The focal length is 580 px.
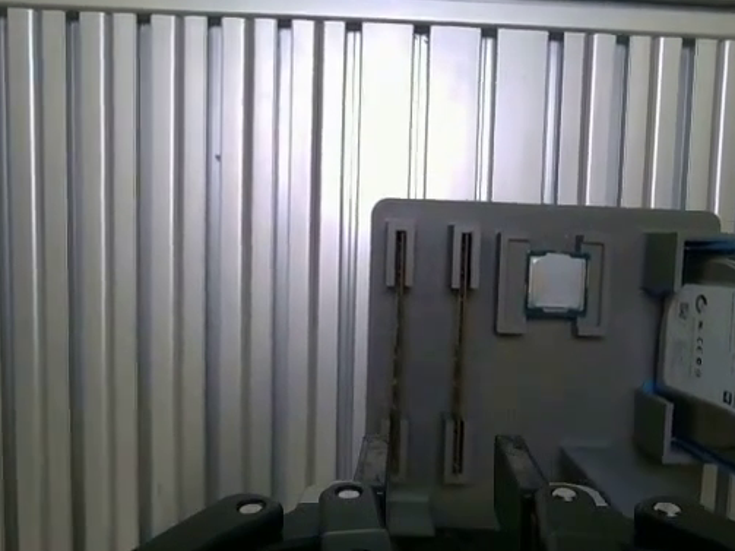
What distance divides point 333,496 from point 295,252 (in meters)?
0.237

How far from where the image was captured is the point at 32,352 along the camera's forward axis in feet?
1.138

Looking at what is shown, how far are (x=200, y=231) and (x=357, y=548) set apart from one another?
0.277m

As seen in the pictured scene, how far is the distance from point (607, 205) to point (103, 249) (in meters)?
0.295

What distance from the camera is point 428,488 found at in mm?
333

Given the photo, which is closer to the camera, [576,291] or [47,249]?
[576,291]

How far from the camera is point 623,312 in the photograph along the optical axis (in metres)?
0.327

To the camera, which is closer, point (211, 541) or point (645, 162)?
point (211, 541)

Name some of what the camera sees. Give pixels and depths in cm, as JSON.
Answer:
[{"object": "grey holder", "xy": [545, 395], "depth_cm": 33.0}, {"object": "ram", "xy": [459, 360], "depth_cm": 32.7}]

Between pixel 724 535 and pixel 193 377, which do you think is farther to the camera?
pixel 193 377

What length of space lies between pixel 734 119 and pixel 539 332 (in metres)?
0.172

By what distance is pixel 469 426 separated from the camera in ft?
1.087

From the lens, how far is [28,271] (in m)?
0.345

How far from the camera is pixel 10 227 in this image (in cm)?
34.4

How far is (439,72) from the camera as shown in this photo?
333 millimetres

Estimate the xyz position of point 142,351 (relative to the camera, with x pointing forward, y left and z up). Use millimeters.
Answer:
(346, 132, -45)

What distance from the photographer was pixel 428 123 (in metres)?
0.335

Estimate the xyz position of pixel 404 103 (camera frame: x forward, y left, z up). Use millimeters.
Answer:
(335, -21, 99)
